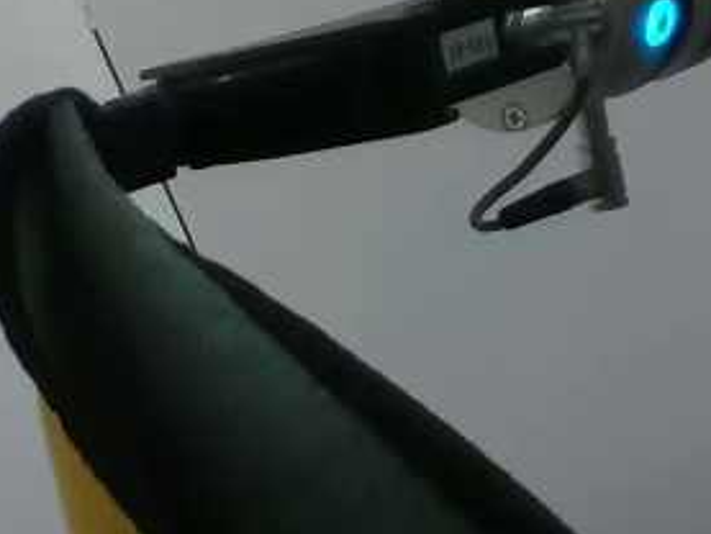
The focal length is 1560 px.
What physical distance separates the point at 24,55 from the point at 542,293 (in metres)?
0.369

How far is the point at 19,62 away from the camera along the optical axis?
99.6cm

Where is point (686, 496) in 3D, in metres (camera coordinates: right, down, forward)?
(0.172, 0.121, 0.851)

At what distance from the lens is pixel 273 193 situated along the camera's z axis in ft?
3.281

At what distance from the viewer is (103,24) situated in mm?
1085

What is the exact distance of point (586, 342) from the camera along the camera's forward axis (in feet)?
2.910

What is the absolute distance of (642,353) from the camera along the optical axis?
871 mm

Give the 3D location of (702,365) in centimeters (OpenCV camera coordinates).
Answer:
(18.0, 5.3, 85.5)

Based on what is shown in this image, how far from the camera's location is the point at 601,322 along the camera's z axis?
0.884 meters

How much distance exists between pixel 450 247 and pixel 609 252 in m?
0.096

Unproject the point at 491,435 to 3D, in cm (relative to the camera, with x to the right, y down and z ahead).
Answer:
(7.7, 9.7, 91.1)

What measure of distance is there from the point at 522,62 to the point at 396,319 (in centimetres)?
51.0

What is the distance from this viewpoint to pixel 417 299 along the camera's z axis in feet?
3.090

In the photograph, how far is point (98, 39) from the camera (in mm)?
1086

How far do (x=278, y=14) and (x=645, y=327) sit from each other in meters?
0.316

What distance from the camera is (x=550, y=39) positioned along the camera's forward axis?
44.5 centimetres
